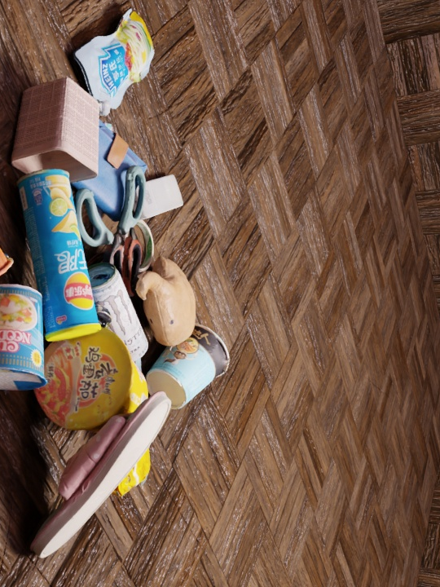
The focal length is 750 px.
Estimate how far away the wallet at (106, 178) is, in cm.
108.9
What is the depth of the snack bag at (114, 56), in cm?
116.0
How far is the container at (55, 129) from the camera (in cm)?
98.8
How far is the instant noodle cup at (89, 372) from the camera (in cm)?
99.9
